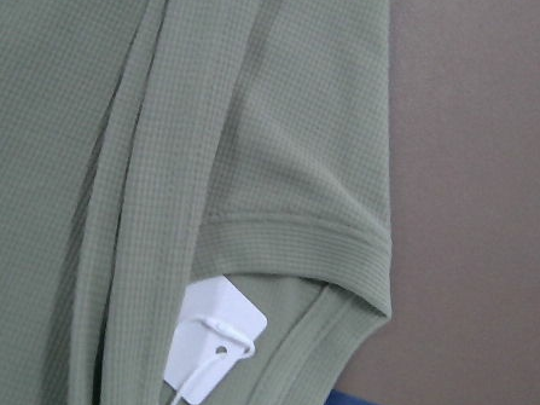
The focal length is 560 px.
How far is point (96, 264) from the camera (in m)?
0.190
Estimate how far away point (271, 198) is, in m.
0.203
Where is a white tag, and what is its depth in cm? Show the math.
Position in the image: (214, 299)
Edges: (164, 378), (240, 292)
Span in the image = √((240 - 164)² + (378 - 292)²) = 115 px
Actual span ≈ 3.9 cm
Distance from the camera = focal length × actual span / span in the image = 560 × 3.9 / 115 = 19.0 cm
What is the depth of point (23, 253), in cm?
18.8
